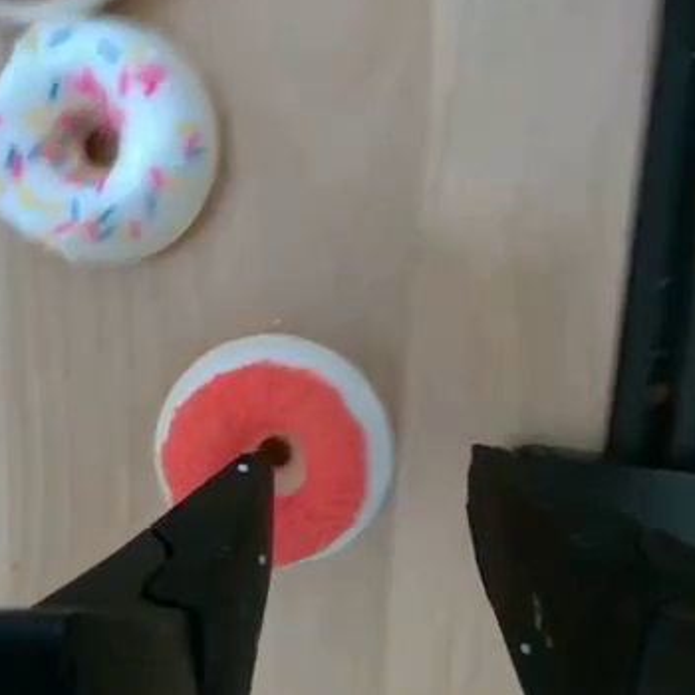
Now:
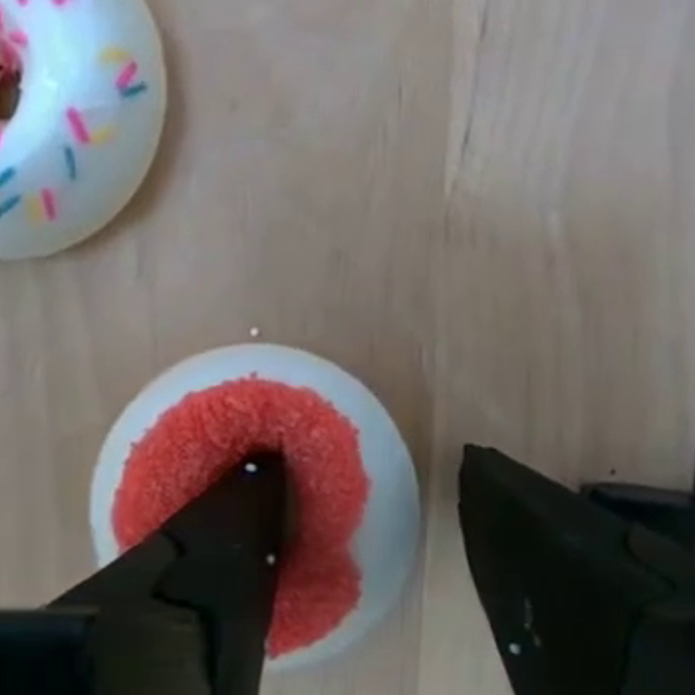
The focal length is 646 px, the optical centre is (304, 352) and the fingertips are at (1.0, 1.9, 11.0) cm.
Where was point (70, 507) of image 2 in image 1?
[137, 450]
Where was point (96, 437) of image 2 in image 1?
[159, 398]
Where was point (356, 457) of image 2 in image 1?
[342, 419]
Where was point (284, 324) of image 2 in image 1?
[298, 317]
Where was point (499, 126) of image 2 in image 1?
[461, 174]
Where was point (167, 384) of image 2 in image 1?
[205, 364]
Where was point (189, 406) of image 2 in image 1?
[218, 383]
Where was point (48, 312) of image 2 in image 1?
[129, 302]
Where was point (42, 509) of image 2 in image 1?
[117, 450]
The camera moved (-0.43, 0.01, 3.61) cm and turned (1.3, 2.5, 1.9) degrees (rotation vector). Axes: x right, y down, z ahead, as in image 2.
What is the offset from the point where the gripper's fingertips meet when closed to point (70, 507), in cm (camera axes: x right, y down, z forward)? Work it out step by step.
In image 1: (137, 450)
Lens distortion: small
Without the rotation = (137, 450) rotated by (-1.3, -2.5, -1.9) degrees = (110, 472)
Shift in x = 110 − 70 = 40 px
Pixels from centre = 110 − 304 = -194 px
Depth = (focal length × move right − pixels from centre × move ahead) ÷ shift = (646 × (-0.43) − (-194) × 3.61) ÷ 40 = (-277.78 − (-700.34)) ÷ 40 = 422.56 ÷ 40 = 10.6 cm
Right of the camera = (x − centre x) × depth ÷ focal length = (70 − 304) × 10.6 ÷ 646 = -3.8 cm
Down from the camera = (y − centre y) × depth ÷ focal length = (507 − 352) × 10.6 ÷ 646 = 2.5 cm
Offset = (right, down, depth) − fingertips = (-3.8, 2.5, 10.6) − (1.0, 1.9, 11.0) = (-4.8, 0.6, -0.4) cm
Would the fingertips close on that exact spot? maybe
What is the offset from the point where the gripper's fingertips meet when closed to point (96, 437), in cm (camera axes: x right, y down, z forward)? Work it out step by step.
In image 1: (159, 398)
Lens distortion: small
Without the rotation = (159, 398) rotated by (-1.3, -2.5, -1.9) degrees = (131, 419)
Shift in x = 131 − 96 = 35 px
Pixels from centre = 131 − 304 = -173 px
Depth = (focal length × move right − pixels from centre × move ahead) ÷ shift = (646 × (-0.43) − (-173) × 3.61) ÷ 35 = (-277.78 − (-624.53)) ÷ 35 = 346.75 ÷ 35 = 9.9 cm
Right of the camera = (x − centre x) × depth ÷ focal length = (96 − 304) × 9.9 ÷ 646 = -3.2 cm
Down from the camera = (y − centre y) × depth ÷ focal length = (437 − 352) × 9.9 ÷ 646 = 1.3 cm
Offset = (right, down, depth) − fingertips = (-3.2, 1.3, 9.9) − (1.0, 1.9, 11.0) = (-4.2, -0.6, -1.1) cm
Would the fingertips close on that exact spot? maybe
